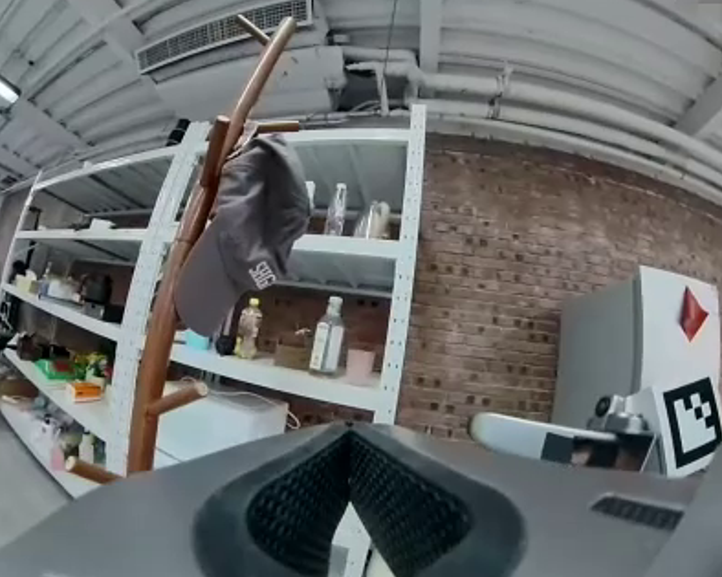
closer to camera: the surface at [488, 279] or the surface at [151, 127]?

surface at [488, 279]

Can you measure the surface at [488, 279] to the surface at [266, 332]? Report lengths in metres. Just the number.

1.23

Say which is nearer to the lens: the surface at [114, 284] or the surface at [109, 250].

surface at [109, 250]

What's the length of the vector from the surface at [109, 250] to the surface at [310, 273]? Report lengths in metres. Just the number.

1.35

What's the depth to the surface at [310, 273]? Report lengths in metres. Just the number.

1.25

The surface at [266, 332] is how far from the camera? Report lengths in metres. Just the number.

1.46

